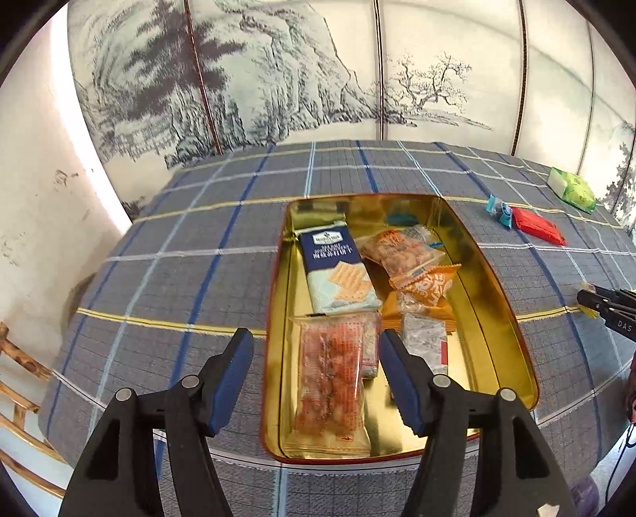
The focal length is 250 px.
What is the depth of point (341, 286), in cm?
21.0
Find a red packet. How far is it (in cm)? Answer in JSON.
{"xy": [524, 218], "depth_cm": 27.0}
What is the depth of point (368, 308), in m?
0.196
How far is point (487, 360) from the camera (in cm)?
16.0
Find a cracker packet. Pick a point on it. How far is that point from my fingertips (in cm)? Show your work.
Where the fingertips would meet: at (316, 334), depth: about 13.1 cm
Cracker packet: at (338, 280), depth: about 21.4 cm
Forward = object depth - fingertip depth = 21.4 - 13.1 = 8.3 cm
Right of the fingertips: about 2.0 cm
Down from the fingertips: about -2.6 cm
Total distance = sqrt(forward^2 + right^2 + down^2) = sqrt(8.3^2 + 2.0^2 + (-2.6)^2) = 8.9 cm
